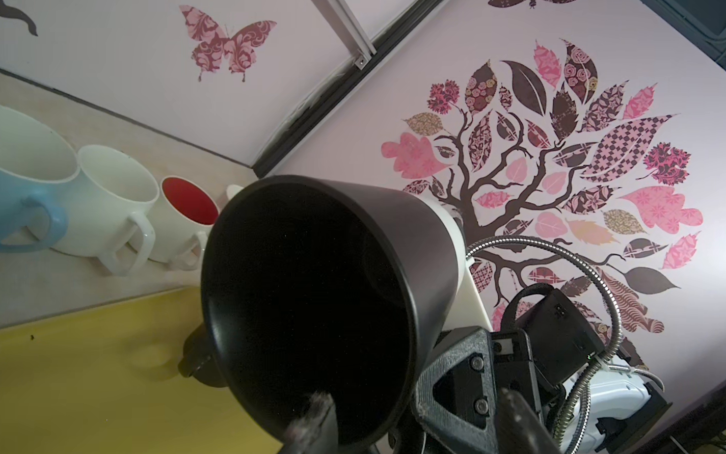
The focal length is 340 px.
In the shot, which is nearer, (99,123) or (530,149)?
(99,123)

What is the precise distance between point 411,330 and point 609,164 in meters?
0.78

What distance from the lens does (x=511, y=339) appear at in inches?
8.33

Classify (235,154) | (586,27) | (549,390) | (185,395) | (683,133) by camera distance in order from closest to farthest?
1. (549,390)
2. (185,395)
3. (683,133)
4. (586,27)
5. (235,154)

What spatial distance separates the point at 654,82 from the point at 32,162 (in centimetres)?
99.5

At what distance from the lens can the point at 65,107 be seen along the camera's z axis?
0.56m

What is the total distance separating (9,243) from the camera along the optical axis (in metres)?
0.38

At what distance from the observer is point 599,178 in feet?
2.20

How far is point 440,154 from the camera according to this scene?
82.7 centimetres

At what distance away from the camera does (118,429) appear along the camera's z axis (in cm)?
34.2

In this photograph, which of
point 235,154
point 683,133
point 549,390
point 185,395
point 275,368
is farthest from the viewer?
point 235,154

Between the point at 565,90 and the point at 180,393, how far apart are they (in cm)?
86.3

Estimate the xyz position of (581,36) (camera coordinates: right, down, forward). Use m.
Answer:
(0.505, -0.411, 0.716)

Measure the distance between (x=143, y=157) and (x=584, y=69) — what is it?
0.90 meters

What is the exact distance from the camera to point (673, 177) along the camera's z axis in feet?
2.00

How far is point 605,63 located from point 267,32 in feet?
2.45

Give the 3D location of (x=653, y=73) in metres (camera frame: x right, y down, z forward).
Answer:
(0.626, -0.311, 0.645)

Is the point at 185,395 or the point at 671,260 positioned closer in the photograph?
the point at 185,395

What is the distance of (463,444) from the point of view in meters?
0.17

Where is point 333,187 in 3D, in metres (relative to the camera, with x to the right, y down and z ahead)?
(-0.008, -0.011, 0.106)

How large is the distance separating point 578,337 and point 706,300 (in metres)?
0.59

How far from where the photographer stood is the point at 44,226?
1.098 feet

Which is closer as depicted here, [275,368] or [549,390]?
[275,368]
